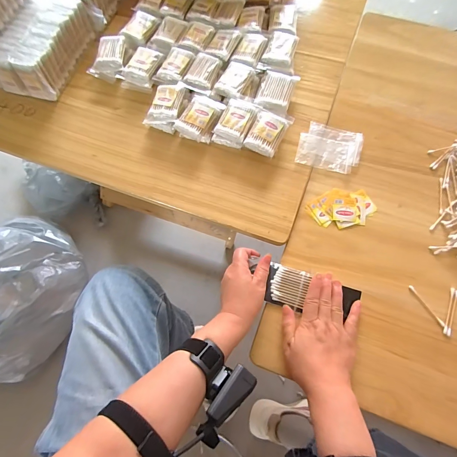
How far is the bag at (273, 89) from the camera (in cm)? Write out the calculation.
Endpoints: (283, 73), (268, 110)
Actual size ≈ 7.5 cm
Apparent size = √((283 − 268)² + (110 − 73)²) = 40 px
Focal length ≈ 300 px
Distance from the camera = focal length × actual size ÷ apparent size = 300 × 7.5 ÷ 40 = 56.2 cm
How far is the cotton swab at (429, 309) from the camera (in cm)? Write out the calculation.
Endpoints: (408, 285), (444, 327)
Actual size ≈ 8.4 cm
Apparent size = √((444 − 408)² + (327 − 285)²) = 55 px
Distance from the camera = focal length × actual size ÷ apparent size = 300 × 8.4 ÷ 55 = 45.8 cm
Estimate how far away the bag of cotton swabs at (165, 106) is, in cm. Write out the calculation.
Endpoints: (177, 84), (158, 129)
Actual size ≈ 9.5 cm
Apparent size = √((177 − 158)² + (129 − 84)²) = 49 px
Distance from the camera = focal length × actual size ÷ apparent size = 300 × 9.5 ÷ 49 = 58.2 cm
